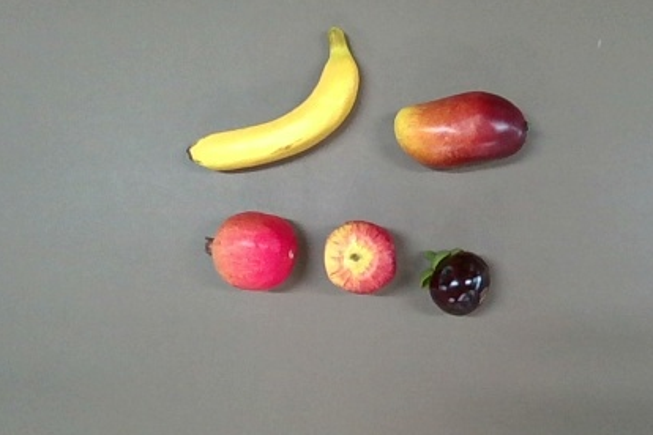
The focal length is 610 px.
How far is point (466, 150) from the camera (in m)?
0.557
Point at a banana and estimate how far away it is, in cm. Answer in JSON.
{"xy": [286, 122], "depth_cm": 58.0}
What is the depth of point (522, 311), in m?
0.618
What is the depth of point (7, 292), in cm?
64.6
